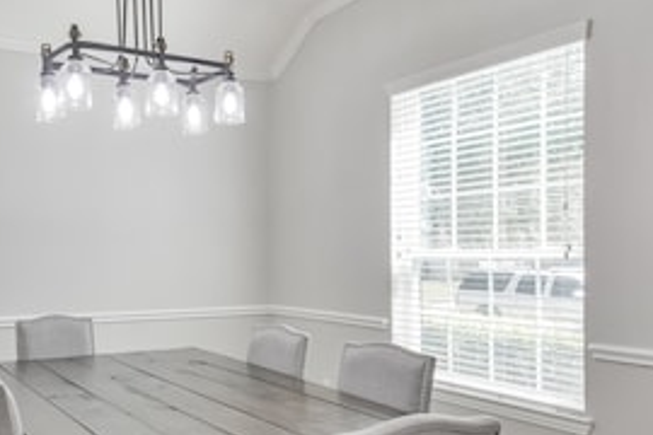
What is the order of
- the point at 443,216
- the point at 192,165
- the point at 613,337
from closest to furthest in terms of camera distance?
the point at 613,337, the point at 443,216, the point at 192,165

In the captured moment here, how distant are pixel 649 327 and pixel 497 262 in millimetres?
744

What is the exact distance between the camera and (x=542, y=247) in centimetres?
339

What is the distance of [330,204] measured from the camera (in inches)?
181

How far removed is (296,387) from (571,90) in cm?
183

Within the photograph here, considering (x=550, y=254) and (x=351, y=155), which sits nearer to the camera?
(x=550, y=254)

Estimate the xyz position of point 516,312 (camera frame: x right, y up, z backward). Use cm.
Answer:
(86, -47, -350)

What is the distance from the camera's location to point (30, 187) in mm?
3965

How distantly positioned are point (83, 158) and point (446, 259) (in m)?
2.30

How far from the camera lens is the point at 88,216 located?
4.22 metres

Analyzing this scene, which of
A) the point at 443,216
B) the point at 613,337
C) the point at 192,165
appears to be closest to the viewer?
the point at 613,337

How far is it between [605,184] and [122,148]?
9.15 ft

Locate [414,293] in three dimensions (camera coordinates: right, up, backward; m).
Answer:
(0.46, -0.44, -3.99)

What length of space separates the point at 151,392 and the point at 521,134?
7.05 ft

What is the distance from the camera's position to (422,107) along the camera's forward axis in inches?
158

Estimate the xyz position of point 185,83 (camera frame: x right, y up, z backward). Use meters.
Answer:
(-0.54, 0.51, -2.53)

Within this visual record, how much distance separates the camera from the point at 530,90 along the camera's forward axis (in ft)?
11.4

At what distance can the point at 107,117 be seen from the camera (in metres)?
4.32

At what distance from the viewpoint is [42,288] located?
3.99m

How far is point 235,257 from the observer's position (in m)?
4.98

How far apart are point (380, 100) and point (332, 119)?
18.8 inches

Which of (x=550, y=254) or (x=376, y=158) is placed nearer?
(x=550, y=254)
